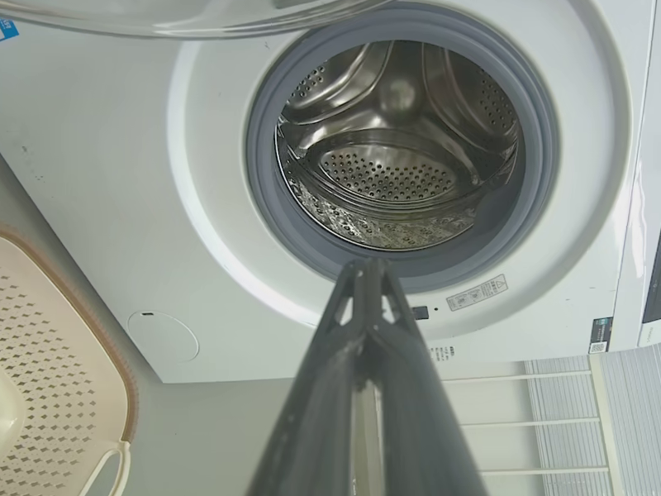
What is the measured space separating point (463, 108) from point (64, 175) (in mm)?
639

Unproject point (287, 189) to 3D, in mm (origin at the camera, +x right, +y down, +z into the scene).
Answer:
(-54, -74, 520)

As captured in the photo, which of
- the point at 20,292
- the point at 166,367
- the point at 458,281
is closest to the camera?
the point at 20,292

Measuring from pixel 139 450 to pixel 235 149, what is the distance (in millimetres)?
539

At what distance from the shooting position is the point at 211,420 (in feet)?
2.92

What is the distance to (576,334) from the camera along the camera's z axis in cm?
51.8

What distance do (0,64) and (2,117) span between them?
2.50 inches

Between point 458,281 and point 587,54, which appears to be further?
point 458,281

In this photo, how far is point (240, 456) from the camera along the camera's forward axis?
971mm

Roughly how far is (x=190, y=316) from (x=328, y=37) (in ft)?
1.41

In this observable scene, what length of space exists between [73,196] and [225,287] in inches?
8.43

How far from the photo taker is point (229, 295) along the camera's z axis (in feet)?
1.90

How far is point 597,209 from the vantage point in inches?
16.76

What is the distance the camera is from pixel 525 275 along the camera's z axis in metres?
0.50

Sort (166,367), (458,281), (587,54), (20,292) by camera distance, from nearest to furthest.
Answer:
(587,54)
(20,292)
(458,281)
(166,367)

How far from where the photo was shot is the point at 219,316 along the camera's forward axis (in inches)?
23.86

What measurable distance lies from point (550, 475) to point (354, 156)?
5.388 ft

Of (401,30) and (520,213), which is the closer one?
(401,30)

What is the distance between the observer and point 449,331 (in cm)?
55.7

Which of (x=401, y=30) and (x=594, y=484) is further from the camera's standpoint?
(x=594, y=484)

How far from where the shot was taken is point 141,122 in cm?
45.6

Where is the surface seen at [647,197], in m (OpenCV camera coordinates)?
(0.346, -0.056, 0.403)

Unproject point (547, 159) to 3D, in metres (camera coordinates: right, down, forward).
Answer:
(0.233, -0.095, 0.413)
